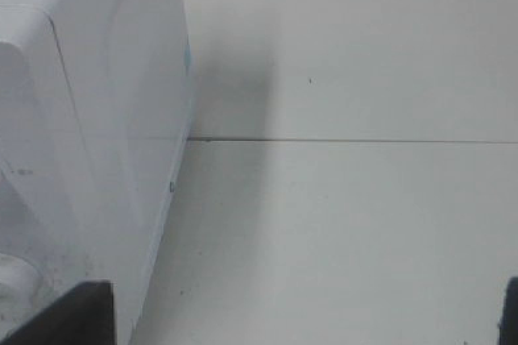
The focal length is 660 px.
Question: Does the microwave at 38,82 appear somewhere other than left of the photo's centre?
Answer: No

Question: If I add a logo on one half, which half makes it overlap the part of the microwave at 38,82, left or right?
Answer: Left

